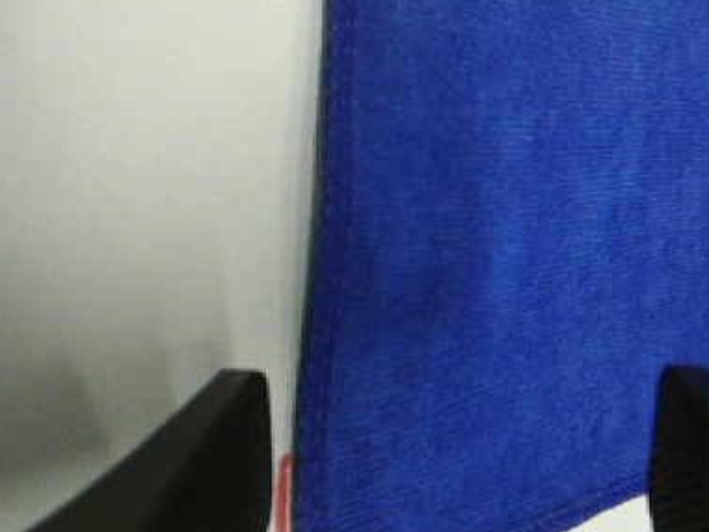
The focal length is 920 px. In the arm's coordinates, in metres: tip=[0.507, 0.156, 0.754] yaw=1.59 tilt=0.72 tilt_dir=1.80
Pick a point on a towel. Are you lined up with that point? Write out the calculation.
Towel: pixel (650, 123)
Spot straight below the gripper: (315, 354)
Error right in the picture ~ 0.093 m
Error up in the picture ~ 0.028 m
Picture right, in the arm's axes = (cos(yaw), sin(yaw)) = (cos(1.59), sin(1.59)) = (-0.019, 1.000)
Picture up, in the arm's axes = (-sin(yaw), cos(yaw)) = (-1.000, -0.019)
Move = error right * picture right + error up * picture up = 0.093 * (-0.019, 1.000) + 0.028 * (-1.000, -0.019) = (-0.030, 0.092) m
Target = tip + move = (0.507, 0.156) + (-0.030, 0.092) = (0.477, 0.248) m
Length of the move = sqrt((-0.030)**2 + 0.092**2) = 0.097 m
Lined up (within 0.02 m)? 0.097 >= 0.02, so no
